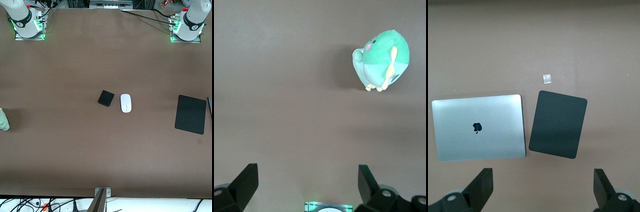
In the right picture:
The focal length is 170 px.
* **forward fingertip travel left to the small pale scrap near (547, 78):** 41.1 centimeters
